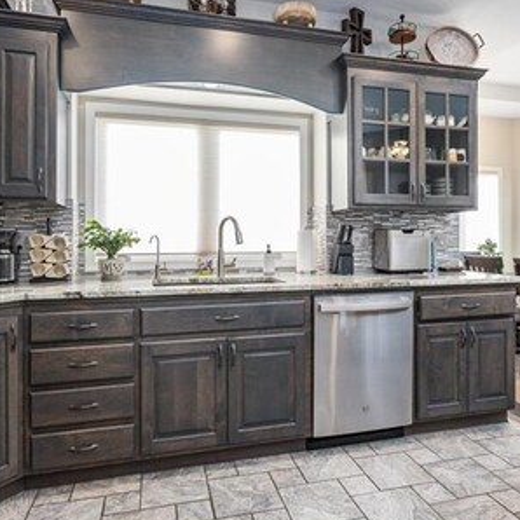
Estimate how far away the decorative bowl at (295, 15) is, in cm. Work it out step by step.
Edges: (274, 12), (317, 17)
Actual size: about 27.3 cm
Apparent size = sqrt((317 - 274)^2 + (17 - 12)^2) = 43 px
Focal length: about 470 px
Depth = focal length * actual size / apparent size = 470 * 27.3 / 43 = 298.4 cm
